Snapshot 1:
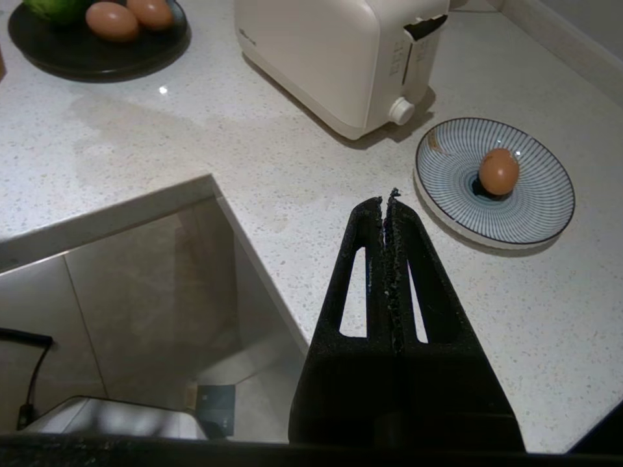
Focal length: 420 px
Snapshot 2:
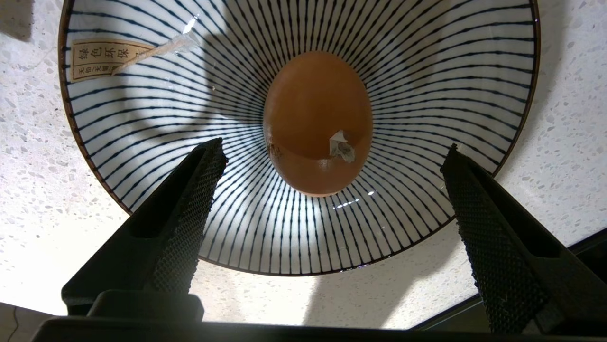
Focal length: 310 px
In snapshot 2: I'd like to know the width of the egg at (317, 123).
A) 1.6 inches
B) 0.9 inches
A)
